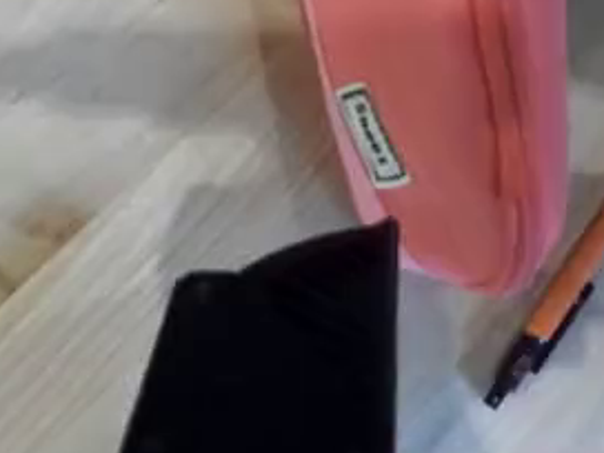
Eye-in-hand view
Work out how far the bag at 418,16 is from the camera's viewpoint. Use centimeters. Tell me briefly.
The bag at 418,16 is at a depth of 23.6 cm.

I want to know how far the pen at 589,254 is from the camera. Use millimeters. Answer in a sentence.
In this image, the depth of the pen at 589,254 is roughly 320 mm.

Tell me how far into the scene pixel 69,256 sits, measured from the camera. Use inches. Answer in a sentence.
In this image, the depth of pixel 69,256 is roughly 11.8 in.

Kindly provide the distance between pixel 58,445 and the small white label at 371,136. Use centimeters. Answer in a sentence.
The direct distance between pixel 58,445 and the small white label at 371,136 works out to 15.7 cm.

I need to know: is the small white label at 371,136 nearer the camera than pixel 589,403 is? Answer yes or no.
yes

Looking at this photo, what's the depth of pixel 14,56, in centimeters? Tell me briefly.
In camera coordinates, pixel 14,56 has a depth of 29.2 cm.

